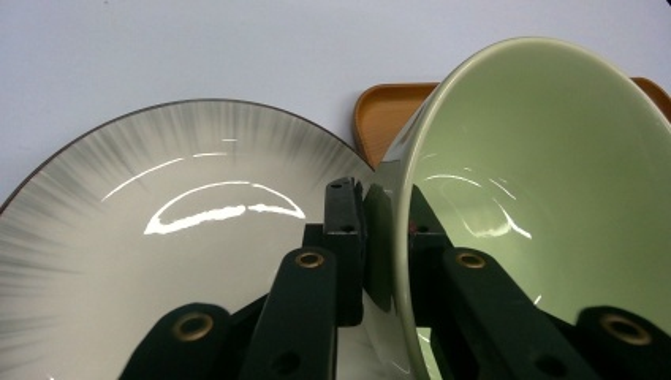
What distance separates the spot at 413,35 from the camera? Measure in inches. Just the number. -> 11.2
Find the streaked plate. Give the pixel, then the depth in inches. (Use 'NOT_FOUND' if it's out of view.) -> 144,238, 6.3 inches
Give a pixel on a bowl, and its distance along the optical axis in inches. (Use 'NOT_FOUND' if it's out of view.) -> 545,176, 5.3 inches
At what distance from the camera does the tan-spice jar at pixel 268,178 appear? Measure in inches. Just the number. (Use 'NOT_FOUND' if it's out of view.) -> NOT_FOUND
